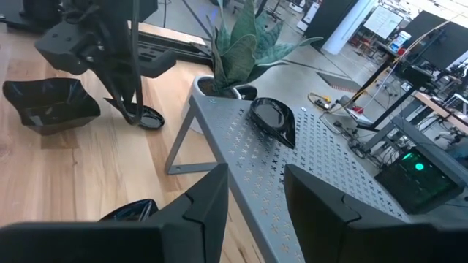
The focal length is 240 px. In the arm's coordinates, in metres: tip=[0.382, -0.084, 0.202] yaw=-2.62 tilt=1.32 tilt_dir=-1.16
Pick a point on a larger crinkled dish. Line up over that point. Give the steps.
Larger crinkled dish: pixel (47, 106)
Spot straight below the gripper: below the image
Offset right in the image ≈ -0.212 m
Offset up in the image ≈ 0.205 m
Image right, in the arm's axes = (cos(yaw), sin(yaw)) = (cos(-2.62), sin(-2.62)) = (-0.867, -0.498)
Image up, in the arm's axes = (-sin(yaw), cos(yaw)) = (0.498, -0.867)
Move = offset right * image right + offset up * image up = -0.212 * (-0.867, -0.498) + 0.205 * (0.498, -0.867) = (0.286, -0.072) m
New position = tip + move = (0.382, -0.084) + (0.286, -0.072) = (0.668, -0.156) m
Distance to move = sqrt(0.286^2 + (-0.072)^2) = 0.295 m
Lined up to begin with (within 0.02 m)? 0.295 >= 0.02, so no
